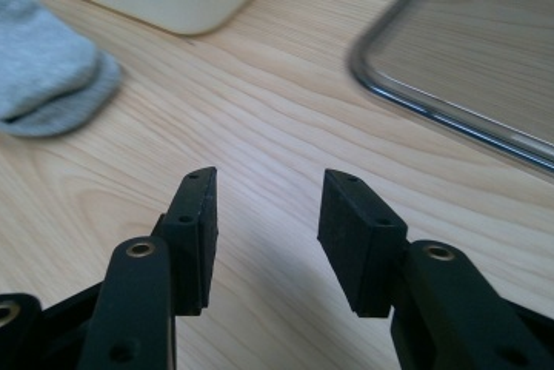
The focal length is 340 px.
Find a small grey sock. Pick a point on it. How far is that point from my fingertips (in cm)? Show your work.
Where the fingertips would meet: at (269, 204), depth ≈ 11.2 cm
Small grey sock: at (65, 113), depth ≈ 17.5 cm
Ahead = object depth − fingertip depth = 17.5 − 11.2 = 6.3 cm
Right of the fingertips ≈ -10.2 cm
Down from the fingertips ≈ -4.4 cm
Straight-line distance = √(ahead² + right² + down²) = √(6.3² + (-10.2)² + (-4.4)²) = 12.8 cm
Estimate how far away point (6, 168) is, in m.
0.167
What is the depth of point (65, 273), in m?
0.134
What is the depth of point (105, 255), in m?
0.136
